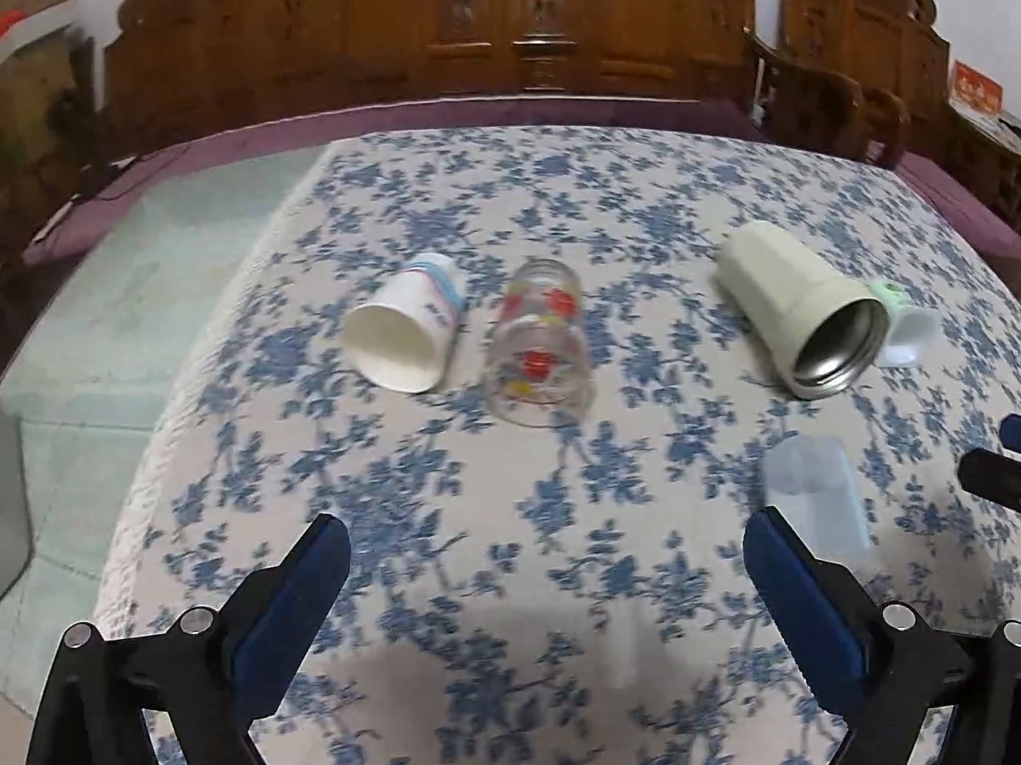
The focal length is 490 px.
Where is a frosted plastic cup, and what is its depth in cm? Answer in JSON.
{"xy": [813, 492], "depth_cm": 27.3}
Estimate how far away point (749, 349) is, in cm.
35.7
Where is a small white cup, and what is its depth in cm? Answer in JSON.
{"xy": [905, 326], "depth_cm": 32.8}
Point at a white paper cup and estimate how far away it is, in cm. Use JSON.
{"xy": [406, 333], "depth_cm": 29.0}
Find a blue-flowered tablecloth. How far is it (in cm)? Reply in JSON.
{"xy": [549, 632], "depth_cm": 21.9}
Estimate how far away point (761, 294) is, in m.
0.324
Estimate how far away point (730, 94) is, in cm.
116.8
